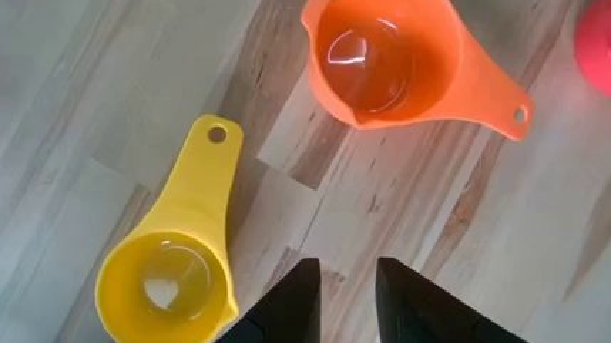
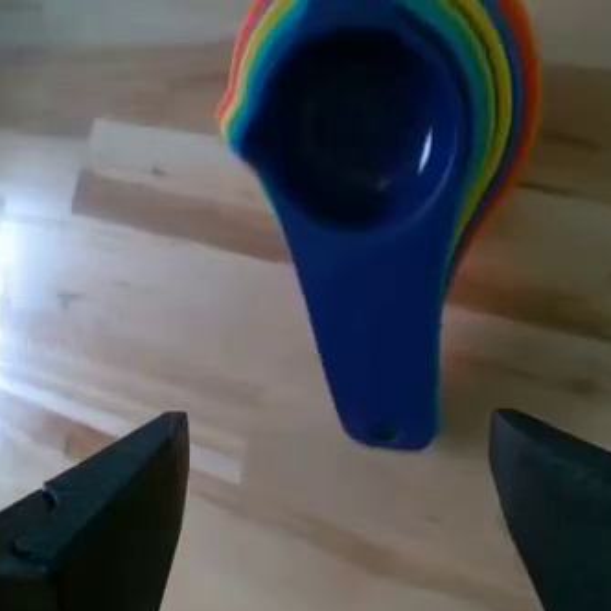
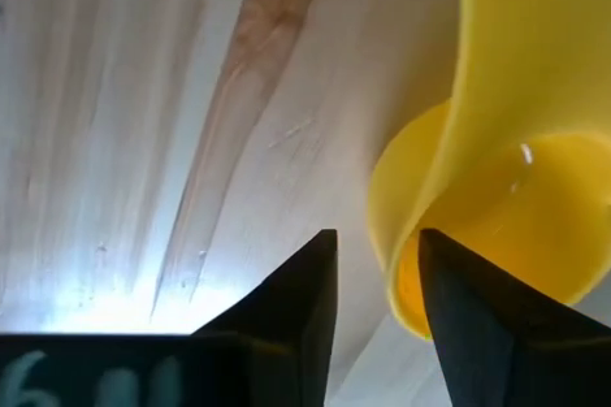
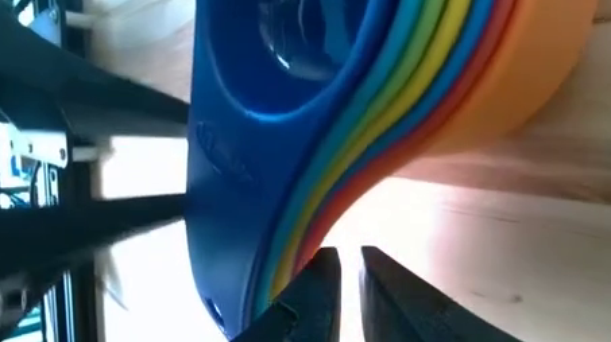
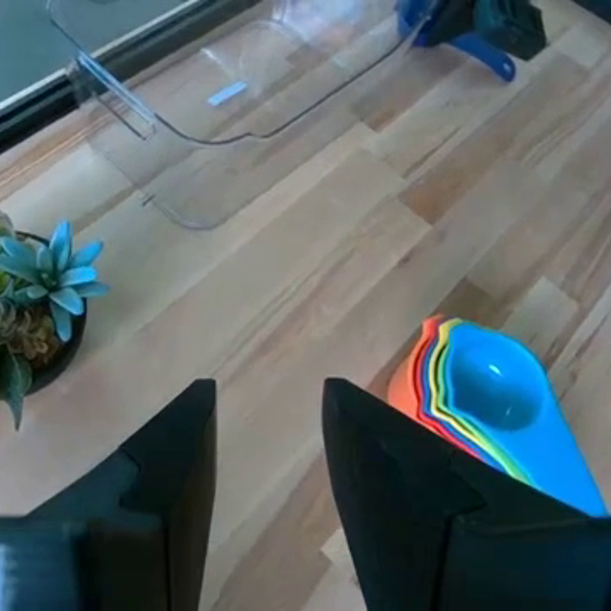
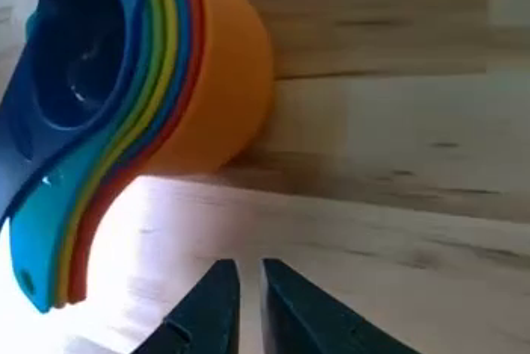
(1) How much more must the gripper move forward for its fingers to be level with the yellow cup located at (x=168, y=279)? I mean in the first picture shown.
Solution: 15.3 centimeters.
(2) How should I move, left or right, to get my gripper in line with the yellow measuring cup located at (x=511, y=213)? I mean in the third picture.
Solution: Right.
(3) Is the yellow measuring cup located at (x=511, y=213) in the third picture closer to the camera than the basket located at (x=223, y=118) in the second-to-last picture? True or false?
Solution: True.
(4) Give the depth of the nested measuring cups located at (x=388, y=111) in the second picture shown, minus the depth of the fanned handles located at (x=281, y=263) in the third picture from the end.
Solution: 5.0 centimeters.
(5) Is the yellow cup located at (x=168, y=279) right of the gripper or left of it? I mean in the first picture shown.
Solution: Left.
